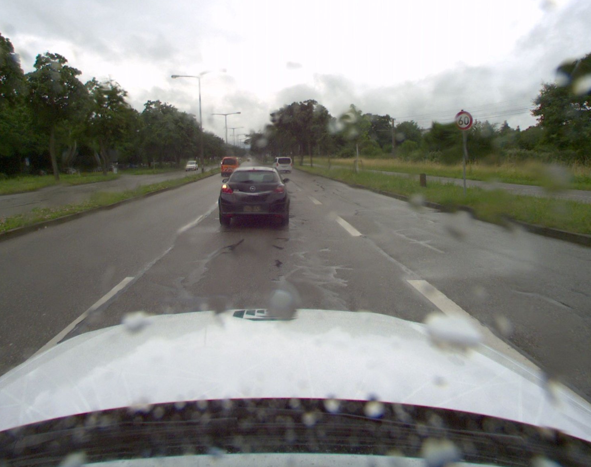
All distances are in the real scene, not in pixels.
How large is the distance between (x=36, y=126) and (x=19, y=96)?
842 cm

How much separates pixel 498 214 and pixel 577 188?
7685mm

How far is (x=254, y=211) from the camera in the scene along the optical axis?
844 centimetres

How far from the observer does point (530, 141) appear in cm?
6665

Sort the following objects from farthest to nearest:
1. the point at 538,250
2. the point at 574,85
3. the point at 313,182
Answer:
the point at 574,85
the point at 313,182
the point at 538,250

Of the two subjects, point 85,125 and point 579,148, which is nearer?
point 579,148

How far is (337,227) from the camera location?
9064mm

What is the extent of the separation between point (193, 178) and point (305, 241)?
2258 cm

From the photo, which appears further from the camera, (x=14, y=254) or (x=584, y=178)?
(x=584, y=178)

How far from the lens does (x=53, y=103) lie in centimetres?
3269

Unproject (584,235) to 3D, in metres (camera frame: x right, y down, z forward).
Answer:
(5.42, -0.03, 8.08)

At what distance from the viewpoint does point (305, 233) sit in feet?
27.8

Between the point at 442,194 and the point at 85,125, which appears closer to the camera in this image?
the point at 442,194

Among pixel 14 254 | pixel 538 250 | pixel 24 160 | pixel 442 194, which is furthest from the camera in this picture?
pixel 24 160

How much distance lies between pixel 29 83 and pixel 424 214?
1267 inches

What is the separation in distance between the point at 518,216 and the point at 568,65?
3482 centimetres

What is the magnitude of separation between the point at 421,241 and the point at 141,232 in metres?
5.78

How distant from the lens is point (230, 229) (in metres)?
8.43

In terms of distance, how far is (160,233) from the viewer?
8.18m

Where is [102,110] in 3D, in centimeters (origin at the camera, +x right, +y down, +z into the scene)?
(-2145, -1318, 3973)

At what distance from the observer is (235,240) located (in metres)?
8.36

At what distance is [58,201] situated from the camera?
11.3m

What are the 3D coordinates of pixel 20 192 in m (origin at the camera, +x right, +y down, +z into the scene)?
(-19.45, -2.72, 25.72)
